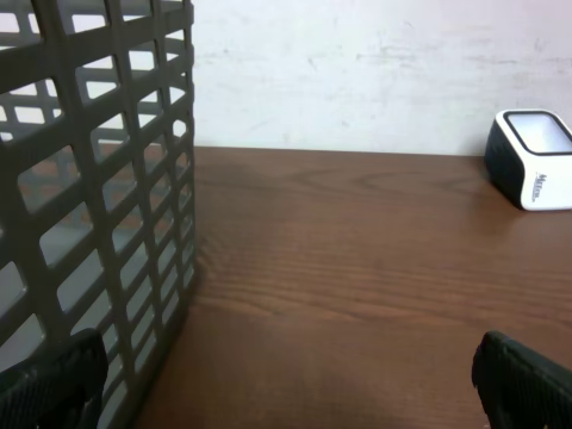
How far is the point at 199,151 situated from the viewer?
615mm

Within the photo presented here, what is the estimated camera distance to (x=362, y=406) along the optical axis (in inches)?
10.32

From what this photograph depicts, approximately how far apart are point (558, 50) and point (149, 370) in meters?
0.622

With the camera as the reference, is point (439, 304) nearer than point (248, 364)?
No

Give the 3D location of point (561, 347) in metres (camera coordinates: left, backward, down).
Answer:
(-0.219, -0.303, 0.106)

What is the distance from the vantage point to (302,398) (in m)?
0.267

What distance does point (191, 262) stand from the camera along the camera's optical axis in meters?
0.303

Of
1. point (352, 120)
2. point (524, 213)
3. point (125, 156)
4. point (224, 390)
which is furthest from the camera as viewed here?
point (352, 120)

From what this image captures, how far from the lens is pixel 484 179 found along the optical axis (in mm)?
541

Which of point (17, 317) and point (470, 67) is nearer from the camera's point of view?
point (17, 317)

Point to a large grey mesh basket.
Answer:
(48, 203)

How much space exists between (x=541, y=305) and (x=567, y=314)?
0.020m

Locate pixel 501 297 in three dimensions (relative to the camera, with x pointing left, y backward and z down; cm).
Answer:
(-19.6, -34.9, 7.5)

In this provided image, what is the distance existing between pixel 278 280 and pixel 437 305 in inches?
5.71

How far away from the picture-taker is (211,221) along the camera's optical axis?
448mm

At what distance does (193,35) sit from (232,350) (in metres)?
0.444

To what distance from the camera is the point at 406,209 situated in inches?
18.60

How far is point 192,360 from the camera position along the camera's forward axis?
0.955ft
